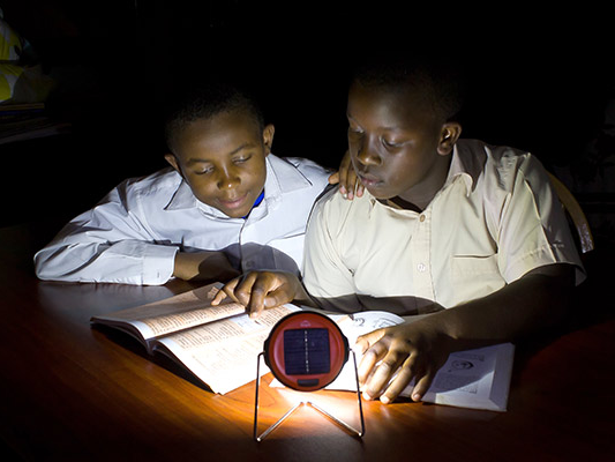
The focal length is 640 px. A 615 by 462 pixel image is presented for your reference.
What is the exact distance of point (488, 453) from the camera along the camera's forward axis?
0.83 metres

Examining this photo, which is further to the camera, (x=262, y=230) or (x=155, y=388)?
(x=262, y=230)

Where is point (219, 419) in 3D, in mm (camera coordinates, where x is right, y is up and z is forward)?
(-129, -277, 949)

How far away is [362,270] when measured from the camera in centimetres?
150

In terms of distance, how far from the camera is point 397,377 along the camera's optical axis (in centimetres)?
95

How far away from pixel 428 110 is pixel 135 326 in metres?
0.69

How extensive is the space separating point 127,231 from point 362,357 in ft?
3.45

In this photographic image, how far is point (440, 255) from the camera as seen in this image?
1.42 meters

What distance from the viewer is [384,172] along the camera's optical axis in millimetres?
1266

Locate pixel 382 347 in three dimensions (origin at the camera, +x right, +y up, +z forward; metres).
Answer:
(0.11, -0.17, 0.96)

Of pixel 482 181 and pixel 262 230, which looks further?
pixel 262 230

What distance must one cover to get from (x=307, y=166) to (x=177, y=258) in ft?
1.55

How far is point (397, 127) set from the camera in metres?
1.23

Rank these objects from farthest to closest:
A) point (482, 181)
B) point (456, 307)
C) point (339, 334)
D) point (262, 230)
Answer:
point (262, 230) → point (482, 181) → point (456, 307) → point (339, 334)

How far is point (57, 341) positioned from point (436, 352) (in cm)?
73

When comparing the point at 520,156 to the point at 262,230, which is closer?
the point at 520,156

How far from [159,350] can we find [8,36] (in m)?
2.63

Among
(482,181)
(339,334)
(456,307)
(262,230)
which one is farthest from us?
(262,230)

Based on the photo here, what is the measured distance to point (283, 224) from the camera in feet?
5.92

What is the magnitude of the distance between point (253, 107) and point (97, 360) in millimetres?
794

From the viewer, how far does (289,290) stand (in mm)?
1320

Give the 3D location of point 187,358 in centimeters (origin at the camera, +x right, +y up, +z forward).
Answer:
(-20, -21, 107)

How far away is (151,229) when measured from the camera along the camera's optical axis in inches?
73.1
